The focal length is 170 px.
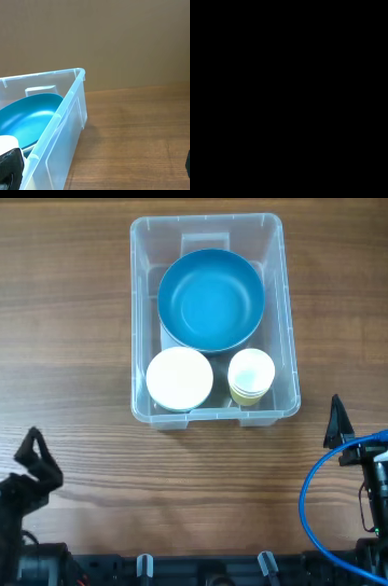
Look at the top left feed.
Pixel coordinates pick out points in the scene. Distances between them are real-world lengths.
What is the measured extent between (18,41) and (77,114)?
386 mm

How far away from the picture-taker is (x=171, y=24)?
505 mm

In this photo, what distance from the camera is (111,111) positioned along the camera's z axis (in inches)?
19.45

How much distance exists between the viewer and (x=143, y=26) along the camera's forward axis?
1.704ft

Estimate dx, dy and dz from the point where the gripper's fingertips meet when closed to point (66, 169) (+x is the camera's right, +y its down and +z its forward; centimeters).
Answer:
(-5.8, 9.6, 21.1)

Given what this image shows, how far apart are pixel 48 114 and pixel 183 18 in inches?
18.84

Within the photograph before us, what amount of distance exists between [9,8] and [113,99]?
0.433 meters

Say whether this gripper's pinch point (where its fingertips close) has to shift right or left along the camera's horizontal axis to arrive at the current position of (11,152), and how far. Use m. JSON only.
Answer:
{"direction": "left", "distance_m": 0.049}

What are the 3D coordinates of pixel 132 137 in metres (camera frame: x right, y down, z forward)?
(0.085, 0.095, 0.376)

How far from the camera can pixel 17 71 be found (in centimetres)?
66.0

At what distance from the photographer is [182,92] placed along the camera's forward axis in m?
0.515

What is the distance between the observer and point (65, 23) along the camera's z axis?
1.815 ft

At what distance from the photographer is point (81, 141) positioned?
398 millimetres

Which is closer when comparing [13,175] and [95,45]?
[13,175]

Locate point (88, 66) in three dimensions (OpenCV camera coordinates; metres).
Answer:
(-0.020, -0.099, 0.608)

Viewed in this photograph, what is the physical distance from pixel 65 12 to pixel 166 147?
0.477 metres

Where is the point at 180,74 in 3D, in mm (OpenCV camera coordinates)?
(299, -71, 570)

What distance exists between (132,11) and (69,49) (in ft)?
0.778

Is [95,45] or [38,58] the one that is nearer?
[95,45]

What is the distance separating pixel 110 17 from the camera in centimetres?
52.2

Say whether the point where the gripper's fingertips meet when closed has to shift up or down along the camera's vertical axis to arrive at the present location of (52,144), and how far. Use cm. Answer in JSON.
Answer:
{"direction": "down", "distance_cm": 3.3}

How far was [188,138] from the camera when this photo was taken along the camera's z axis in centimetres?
33.9

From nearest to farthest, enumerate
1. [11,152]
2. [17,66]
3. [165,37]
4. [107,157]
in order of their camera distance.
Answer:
[11,152], [107,157], [165,37], [17,66]

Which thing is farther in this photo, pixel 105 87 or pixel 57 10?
pixel 105 87

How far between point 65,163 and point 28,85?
0.276m

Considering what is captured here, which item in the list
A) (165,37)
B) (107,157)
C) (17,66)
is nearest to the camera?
(107,157)

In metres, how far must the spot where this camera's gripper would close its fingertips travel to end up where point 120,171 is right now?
0.235
